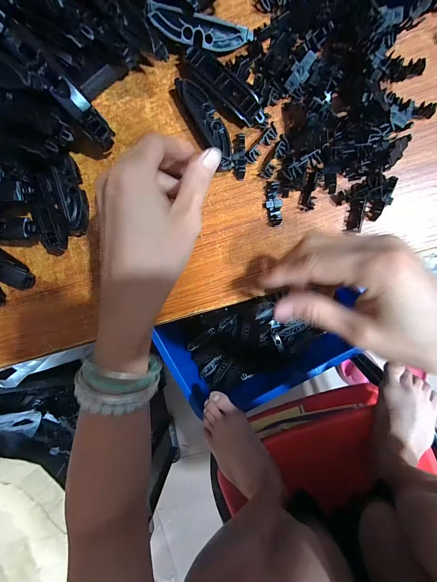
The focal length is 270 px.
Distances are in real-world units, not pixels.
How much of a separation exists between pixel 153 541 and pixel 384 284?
1.090 metres

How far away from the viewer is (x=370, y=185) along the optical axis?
0.670 ft

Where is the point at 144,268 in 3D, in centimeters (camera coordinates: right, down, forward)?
(-4.2, -1.3, 15.1)

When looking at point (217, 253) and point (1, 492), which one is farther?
point (1, 492)

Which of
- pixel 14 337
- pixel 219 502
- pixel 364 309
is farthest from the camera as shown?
pixel 219 502

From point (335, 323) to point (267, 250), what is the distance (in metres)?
0.091

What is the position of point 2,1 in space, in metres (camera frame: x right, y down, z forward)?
(-0.135, -0.181, 0.167)

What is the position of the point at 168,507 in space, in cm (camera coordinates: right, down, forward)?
(-16.6, 71.5, 88.4)

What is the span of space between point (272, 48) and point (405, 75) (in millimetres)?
101

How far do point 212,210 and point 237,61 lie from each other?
11.8 cm

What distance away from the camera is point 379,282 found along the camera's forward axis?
0.437 ft

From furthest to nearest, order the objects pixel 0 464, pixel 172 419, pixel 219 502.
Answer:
pixel 172 419 > pixel 0 464 > pixel 219 502

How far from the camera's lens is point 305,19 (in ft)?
0.661

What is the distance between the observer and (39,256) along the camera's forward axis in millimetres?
246

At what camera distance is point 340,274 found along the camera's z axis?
0.146 m

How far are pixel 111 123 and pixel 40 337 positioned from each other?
0.201 m

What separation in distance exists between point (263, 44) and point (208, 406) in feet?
1.539

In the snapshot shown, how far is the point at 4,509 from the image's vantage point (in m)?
0.528

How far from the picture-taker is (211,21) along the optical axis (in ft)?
0.651

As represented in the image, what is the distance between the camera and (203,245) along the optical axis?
0.760 feet

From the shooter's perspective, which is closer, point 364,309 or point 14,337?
point 364,309

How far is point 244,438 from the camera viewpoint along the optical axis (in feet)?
1.394
